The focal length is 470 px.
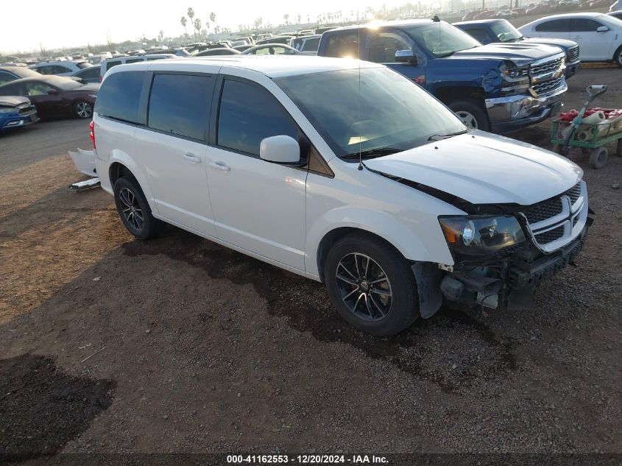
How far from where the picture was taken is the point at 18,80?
15328 mm

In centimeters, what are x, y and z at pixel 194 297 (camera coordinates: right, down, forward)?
(-106, 59, 434)

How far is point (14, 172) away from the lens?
31.4 feet

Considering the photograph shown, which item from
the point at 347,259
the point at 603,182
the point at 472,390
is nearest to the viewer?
the point at 472,390

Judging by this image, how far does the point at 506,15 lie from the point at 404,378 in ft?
201

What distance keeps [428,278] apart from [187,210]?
2.52 meters

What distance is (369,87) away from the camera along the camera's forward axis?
409cm

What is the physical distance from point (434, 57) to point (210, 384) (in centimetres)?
669

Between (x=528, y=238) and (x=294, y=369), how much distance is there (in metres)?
1.77

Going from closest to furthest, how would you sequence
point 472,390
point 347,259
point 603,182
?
point 472,390 < point 347,259 < point 603,182

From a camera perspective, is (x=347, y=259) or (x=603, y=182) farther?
(x=603, y=182)

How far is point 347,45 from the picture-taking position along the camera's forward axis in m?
8.84

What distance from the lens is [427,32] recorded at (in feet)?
27.2

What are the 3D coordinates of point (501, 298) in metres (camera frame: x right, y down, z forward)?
(1.20, 0.41, 2.99)

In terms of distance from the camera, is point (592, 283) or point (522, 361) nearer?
point (522, 361)

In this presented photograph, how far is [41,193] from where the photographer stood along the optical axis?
7.92 meters

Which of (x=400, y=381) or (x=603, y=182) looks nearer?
(x=400, y=381)

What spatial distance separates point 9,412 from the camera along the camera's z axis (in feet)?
10.2

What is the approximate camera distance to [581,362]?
3.04m

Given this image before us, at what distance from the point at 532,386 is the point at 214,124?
10.2 ft

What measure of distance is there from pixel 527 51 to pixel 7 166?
34.2ft

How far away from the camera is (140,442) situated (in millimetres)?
2791

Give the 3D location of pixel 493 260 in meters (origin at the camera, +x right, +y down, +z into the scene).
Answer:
(1.12, 0.17, 2.91)
